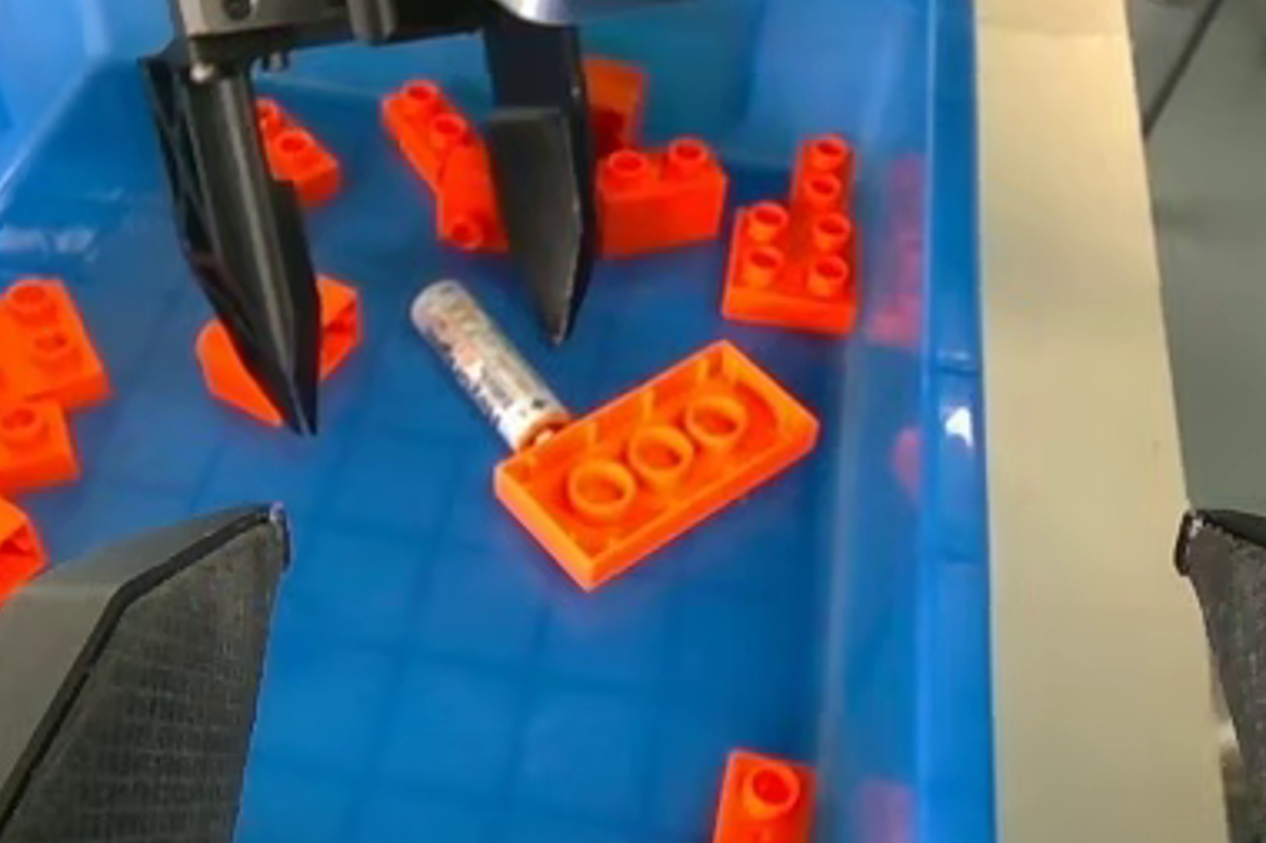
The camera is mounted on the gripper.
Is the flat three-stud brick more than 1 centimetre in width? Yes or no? yes
